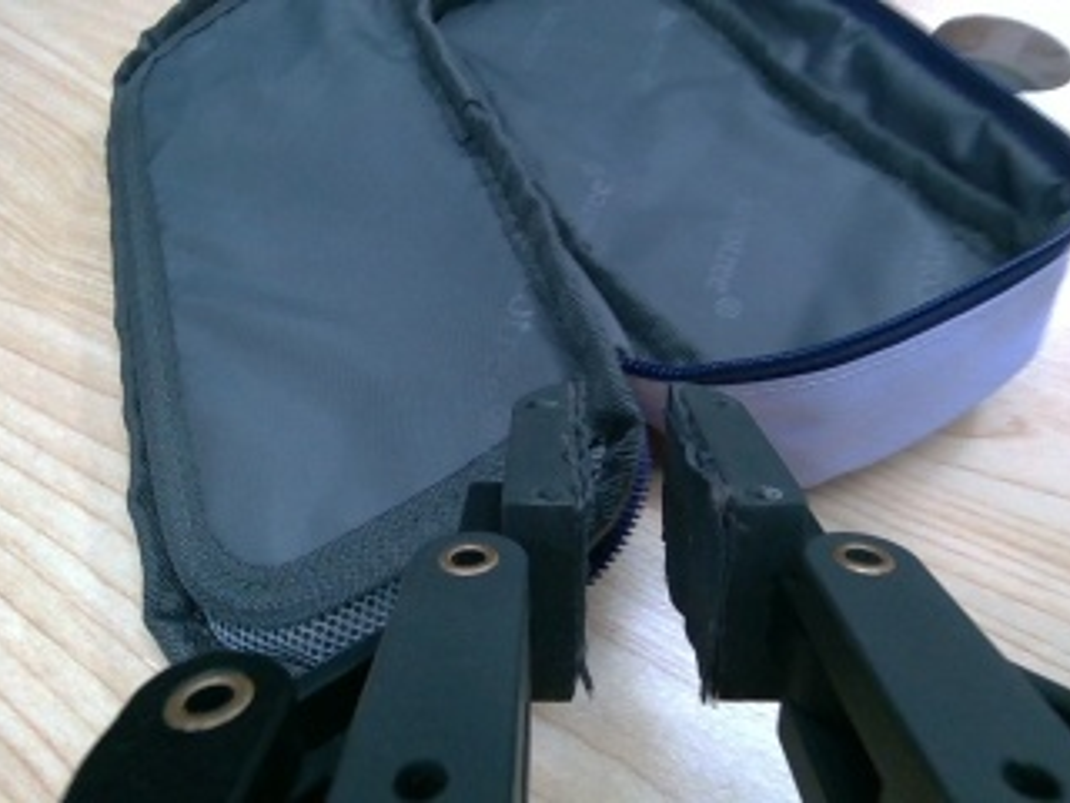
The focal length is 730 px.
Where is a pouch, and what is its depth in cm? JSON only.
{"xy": [469, 202], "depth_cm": 19.7}
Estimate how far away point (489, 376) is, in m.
0.166
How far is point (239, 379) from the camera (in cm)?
17.2
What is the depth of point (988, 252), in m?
0.187
